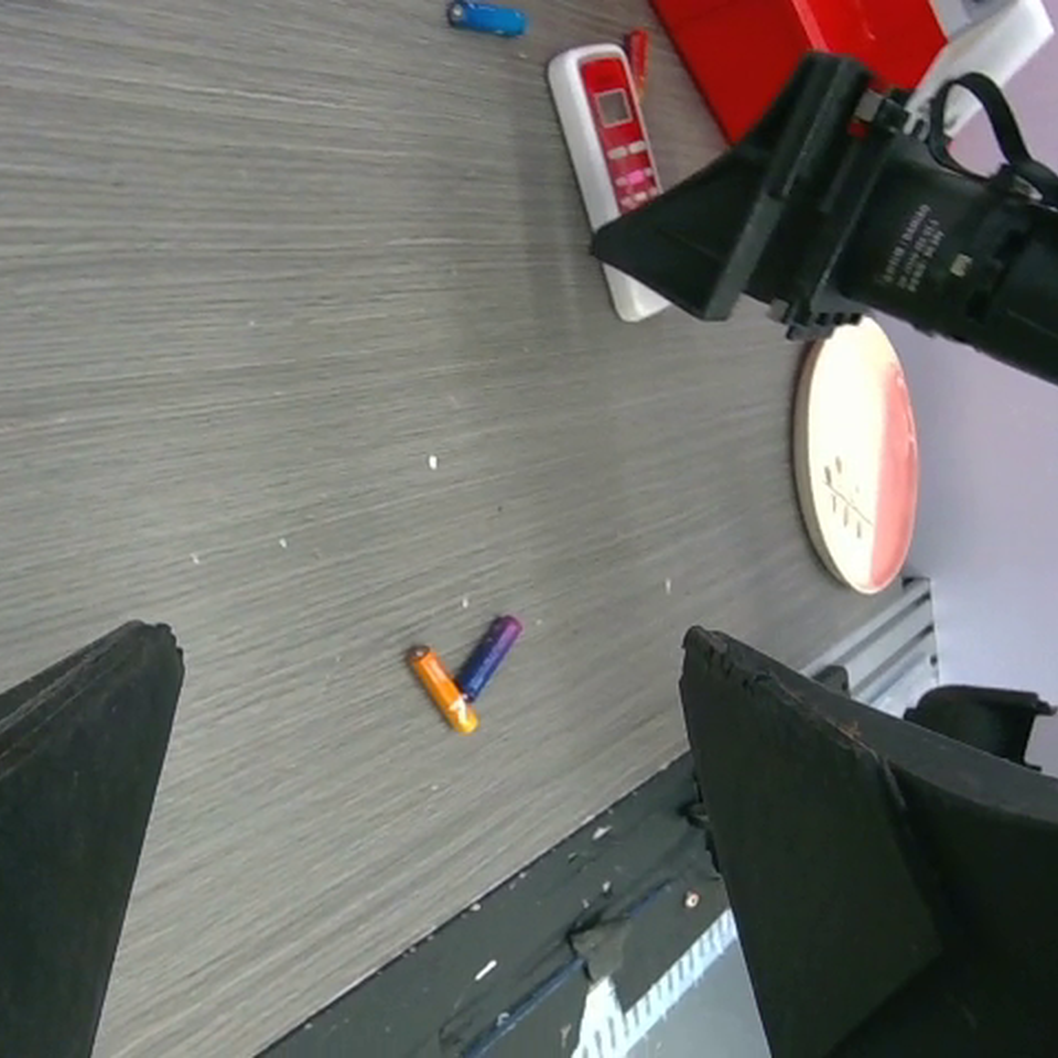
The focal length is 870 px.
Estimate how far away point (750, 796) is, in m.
0.110
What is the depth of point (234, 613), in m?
0.296
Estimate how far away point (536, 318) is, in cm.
40.8
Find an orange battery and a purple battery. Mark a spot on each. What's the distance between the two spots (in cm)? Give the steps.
Orange battery: at (424, 660), depth ≈ 34.4 cm
Purple battery: at (472, 677), depth ≈ 36.5 cm
Gap in the image plane ≈ 2.2 cm
Depth gap = 36.5 − 34.4 = 2.1 cm
Total distance = √(gap in the image plane² + depth gap²) = √(2.2² + 2.1²) = 3.0 cm
